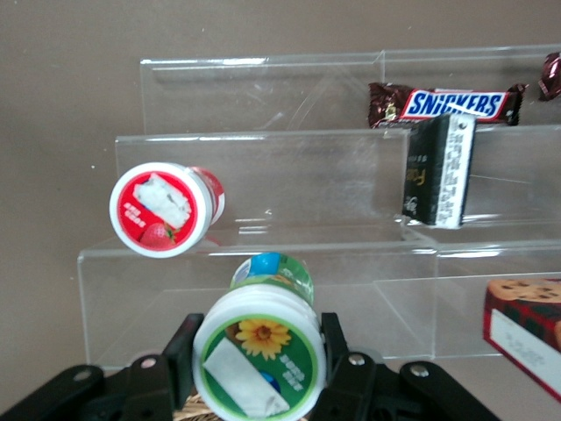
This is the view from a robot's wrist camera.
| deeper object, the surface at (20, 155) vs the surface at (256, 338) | the surface at (20, 155) |
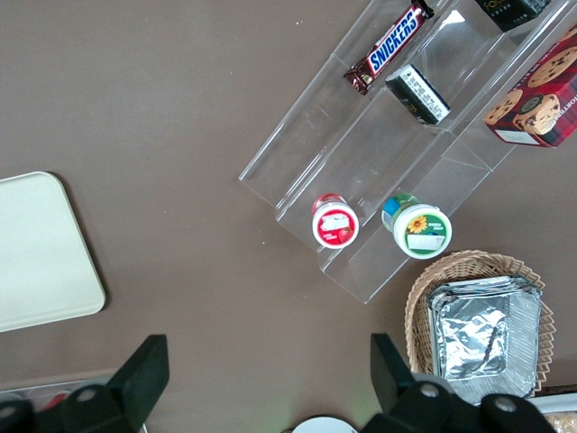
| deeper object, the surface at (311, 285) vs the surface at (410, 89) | the surface at (311, 285) |
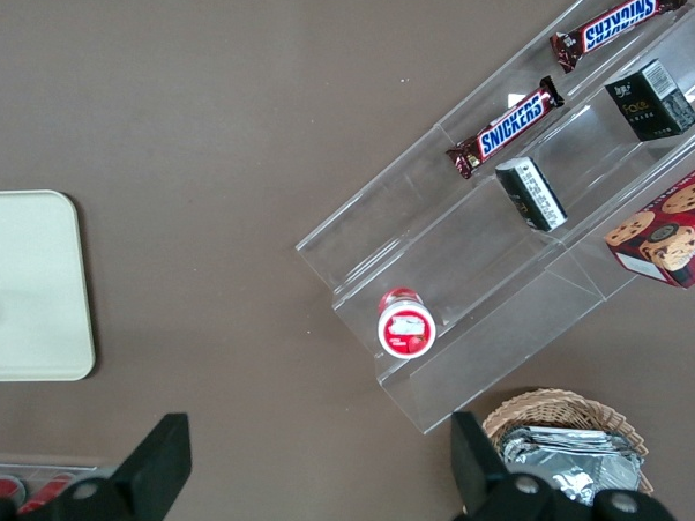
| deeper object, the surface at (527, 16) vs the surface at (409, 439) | the surface at (409, 439) |
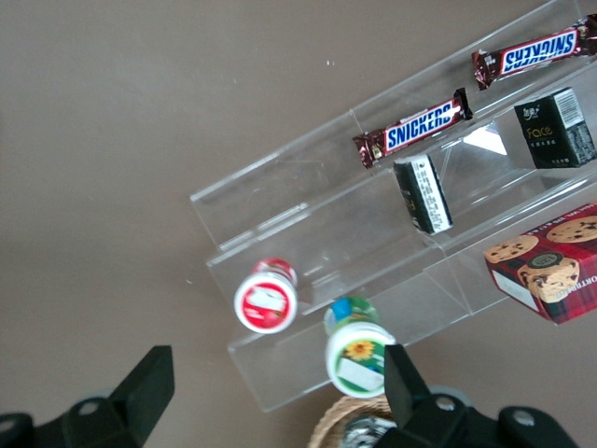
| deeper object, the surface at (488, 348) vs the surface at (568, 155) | the surface at (488, 348) |
